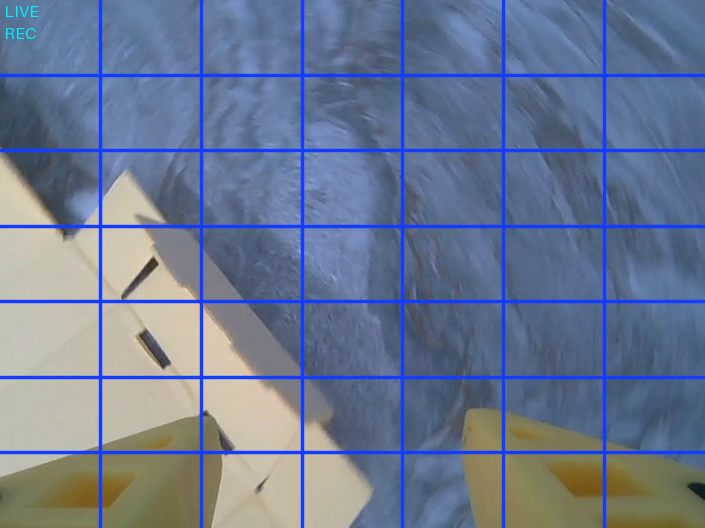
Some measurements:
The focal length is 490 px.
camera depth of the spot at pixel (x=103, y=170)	0.230 metres.
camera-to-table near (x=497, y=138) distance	0.261 metres.
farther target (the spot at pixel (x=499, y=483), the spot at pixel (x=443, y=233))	The spot at pixel (x=443, y=233).
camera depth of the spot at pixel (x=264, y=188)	0.239 metres.
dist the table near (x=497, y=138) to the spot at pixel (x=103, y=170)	0.201 metres.
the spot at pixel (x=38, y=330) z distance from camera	0.209 metres.
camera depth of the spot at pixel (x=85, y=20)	0.247 metres.
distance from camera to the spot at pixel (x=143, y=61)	0.246 metres.
